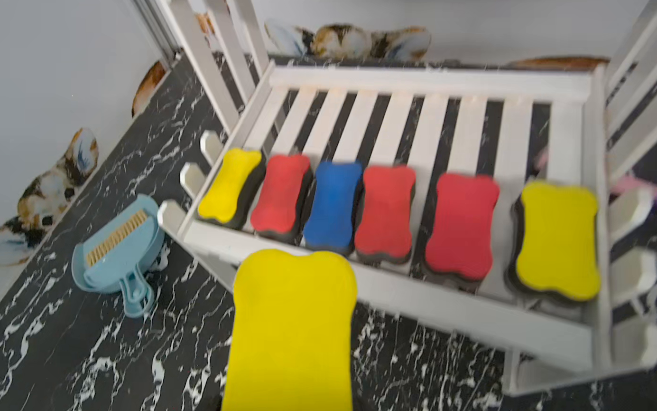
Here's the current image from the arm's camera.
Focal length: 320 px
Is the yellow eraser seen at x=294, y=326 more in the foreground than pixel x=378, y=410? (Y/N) Y
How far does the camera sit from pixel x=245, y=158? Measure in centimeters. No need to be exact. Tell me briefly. The distance from the camera to pixel x=245, y=158 is 28 centimeters.
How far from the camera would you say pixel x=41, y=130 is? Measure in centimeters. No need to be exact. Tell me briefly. In this image, the depth of pixel x=41, y=130 is roughly 50 centimeters.
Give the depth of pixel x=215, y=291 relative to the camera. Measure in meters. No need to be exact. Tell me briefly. Looking through the camera, pixel x=215, y=291 is about 0.38 meters away.
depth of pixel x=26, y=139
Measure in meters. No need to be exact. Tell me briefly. From the viewpoint of this photo, pixel x=26, y=139 is 0.48 meters away.
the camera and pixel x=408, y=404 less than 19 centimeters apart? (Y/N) N
